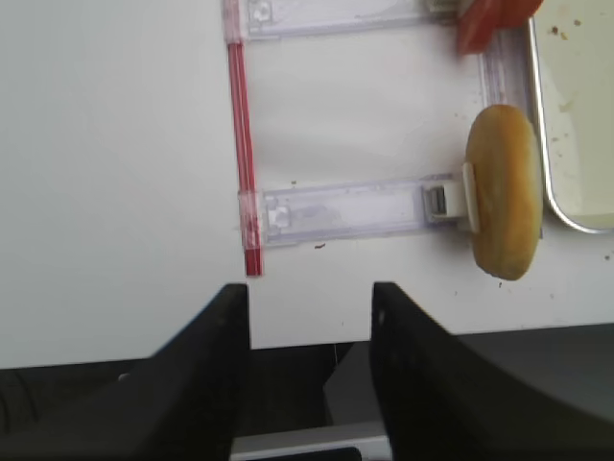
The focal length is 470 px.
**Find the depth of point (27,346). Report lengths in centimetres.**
About 31 centimetres.

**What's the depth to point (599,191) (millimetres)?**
About 306 millimetres.

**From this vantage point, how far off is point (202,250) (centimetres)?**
About 31 centimetres.

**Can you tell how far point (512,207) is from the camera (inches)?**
About 8 inches.

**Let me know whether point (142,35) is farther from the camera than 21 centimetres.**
Yes.

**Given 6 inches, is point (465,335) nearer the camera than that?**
No.

